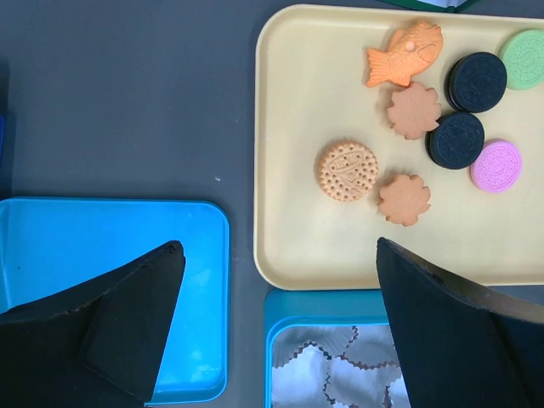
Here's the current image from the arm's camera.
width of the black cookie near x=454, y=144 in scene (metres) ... 0.046
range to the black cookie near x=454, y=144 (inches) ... 10.5
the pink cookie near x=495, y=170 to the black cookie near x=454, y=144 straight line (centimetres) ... 5.0
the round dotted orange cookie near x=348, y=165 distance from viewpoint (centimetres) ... 26.4
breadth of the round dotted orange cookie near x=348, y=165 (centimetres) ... 4.9
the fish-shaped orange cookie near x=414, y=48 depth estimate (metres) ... 0.246
